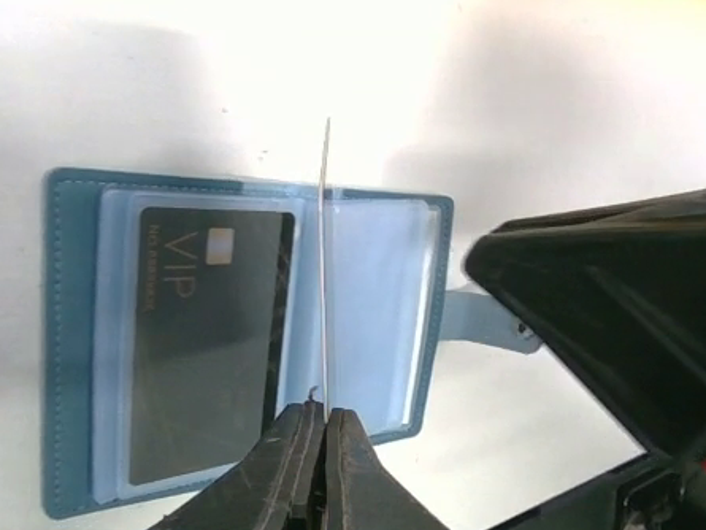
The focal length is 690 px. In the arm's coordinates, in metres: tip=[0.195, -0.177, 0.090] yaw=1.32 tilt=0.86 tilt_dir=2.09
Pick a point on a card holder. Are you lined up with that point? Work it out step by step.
Card holder: pixel (192, 311)
Going straight down, the gripper lands at: (167, 331)
Gap right in the picture ≈ 0.009 m
Gap up in the picture ≈ 0.004 m
Picture right, in the arm's axes = (cos(yaw), sin(yaw)) = (cos(1.32), sin(1.32)) = (0.248, 0.969)
Picture up, in the arm's axes = (-sin(yaw), cos(yaw)) = (-0.969, 0.248)
Move = gap right · picture right + gap up · picture up = 0.009 · (0.248, 0.969) + 0.004 · (-0.969, 0.248) = (-0.002, 0.010) m
Target = tip + move = (0.195, -0.177) + (-0.002, 0.010) = (0.193, -0.167) m
Distance to move = √((-0.002)² + 0.010²) = 0.010 m
Lined up (within 0.02 m)? 0.010 < 0.02, so yes
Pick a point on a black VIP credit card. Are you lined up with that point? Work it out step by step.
Black VIP credit card: pixel (214, 254)
Going straight down, the gripper lands at: (167, 331)
Gap right in the picture ≈ 0.018 m
Gap up in the picture ≈ 0.021 m
Picture right, in the arm's axes = (cos(yaw), sin(yaw)) = (cos(1.32), sin(1.32)) = (0.248, 0.969)
Picture up, in the arm's axes = (-sin(yaw), cos(yaw)) = (-0.969, 0.248)
Move = gap right · picture right + gap up · picture up = 0.018 · (0.248, 0.969) + 0.021 · (-0.969, 0.248) = (-0.016, 0.023) m
Target = tip + move = (0.195, -0.177) + (-0.016, 0.023) = (0.179, -0.154) m
Distance to move = √((-0.016)² + 0.023²) = 0.028 m
Lined up (within 0.02 m)? 0.028 ≥ 0.02, so no
